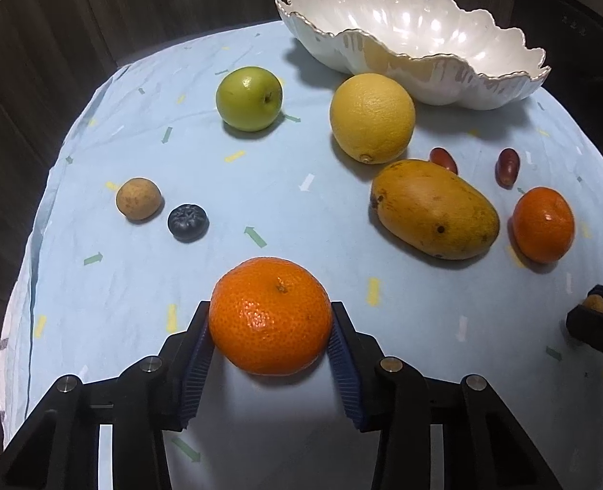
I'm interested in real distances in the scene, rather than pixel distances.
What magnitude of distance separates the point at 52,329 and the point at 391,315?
18.8cm

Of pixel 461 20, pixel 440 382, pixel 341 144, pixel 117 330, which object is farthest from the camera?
pixel 461 20

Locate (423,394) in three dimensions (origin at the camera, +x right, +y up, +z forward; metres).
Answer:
(0.032, -0.038, 0.065)

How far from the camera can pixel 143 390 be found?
0.198 ft

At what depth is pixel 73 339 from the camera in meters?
0.12

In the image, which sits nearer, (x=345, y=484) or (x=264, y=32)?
(x=345, y=484)

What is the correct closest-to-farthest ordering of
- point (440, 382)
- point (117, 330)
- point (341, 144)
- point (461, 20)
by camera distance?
1. point (440, 382)
2. point (117, 330)
3. point (341, 144)
4. point (461, 20)

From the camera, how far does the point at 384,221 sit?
145 millimetres

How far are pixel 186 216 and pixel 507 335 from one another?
0.598 feet

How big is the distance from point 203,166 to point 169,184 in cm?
2.6

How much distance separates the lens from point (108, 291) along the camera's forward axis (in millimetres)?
138

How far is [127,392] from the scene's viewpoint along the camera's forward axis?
0.06 metres

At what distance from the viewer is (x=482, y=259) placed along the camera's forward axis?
5.69 inches

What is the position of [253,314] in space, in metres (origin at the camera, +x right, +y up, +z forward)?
(-0.015, -0.022, 0.091)

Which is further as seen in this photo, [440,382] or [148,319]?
[148,319]

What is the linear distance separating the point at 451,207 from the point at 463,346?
66 millimetres

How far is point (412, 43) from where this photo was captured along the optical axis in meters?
0.29

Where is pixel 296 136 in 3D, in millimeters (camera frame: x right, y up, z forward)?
(-3, 76, 200)

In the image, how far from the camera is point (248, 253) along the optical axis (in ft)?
0.50

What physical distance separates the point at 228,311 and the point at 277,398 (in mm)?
50

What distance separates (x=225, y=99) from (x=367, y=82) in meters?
0.09

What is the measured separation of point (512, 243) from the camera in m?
0.15

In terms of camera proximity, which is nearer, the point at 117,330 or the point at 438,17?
the point at 117,330
